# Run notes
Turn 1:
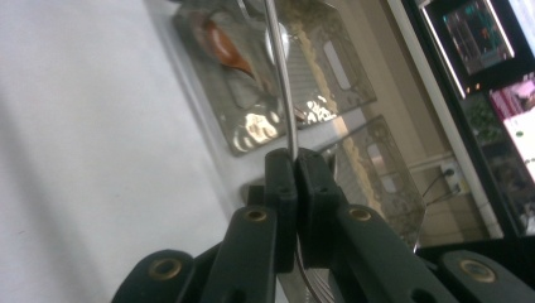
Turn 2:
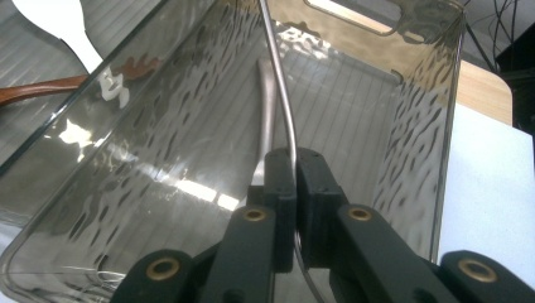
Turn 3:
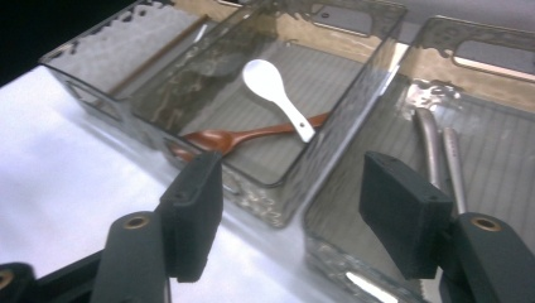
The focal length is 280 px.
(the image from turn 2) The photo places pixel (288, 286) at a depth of 171 mm.
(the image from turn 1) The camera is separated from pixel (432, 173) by 1450 mm.
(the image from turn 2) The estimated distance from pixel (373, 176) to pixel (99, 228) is 189 mm.
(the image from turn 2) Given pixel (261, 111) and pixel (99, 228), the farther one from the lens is pixel (261, 111).
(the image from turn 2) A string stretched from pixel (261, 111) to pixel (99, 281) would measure 148 mm.
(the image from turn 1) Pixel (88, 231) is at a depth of 156 mm.
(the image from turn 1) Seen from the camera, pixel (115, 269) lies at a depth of 159 mm.
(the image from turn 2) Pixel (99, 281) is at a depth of 153 mm.
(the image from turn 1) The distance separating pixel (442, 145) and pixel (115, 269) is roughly 1607 mm.
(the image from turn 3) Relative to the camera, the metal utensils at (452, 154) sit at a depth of 258 mm.
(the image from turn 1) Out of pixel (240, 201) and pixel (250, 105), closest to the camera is pixel (240, 201).
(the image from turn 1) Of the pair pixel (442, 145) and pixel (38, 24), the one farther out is pixel (442, 145).
